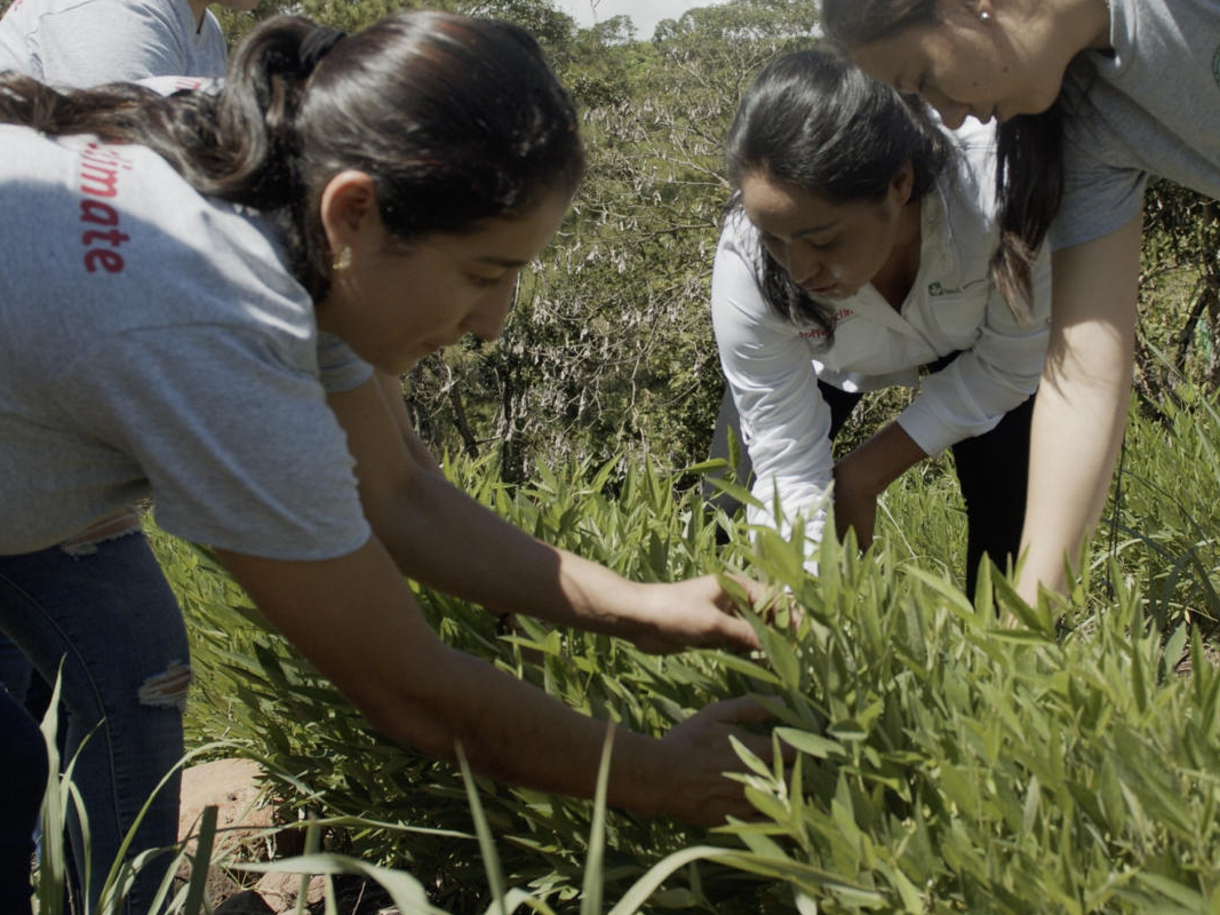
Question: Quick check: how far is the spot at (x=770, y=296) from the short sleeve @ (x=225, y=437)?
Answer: 1.06 m

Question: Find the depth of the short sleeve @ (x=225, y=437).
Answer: 1.22 m

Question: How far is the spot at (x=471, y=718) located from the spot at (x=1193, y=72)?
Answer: 0.87 m

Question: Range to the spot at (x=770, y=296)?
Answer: 2.20 m

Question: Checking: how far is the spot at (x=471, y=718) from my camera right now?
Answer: 1.35 m

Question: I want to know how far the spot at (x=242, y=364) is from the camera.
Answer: 1.22 m

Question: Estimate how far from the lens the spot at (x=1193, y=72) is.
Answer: 1.66 m

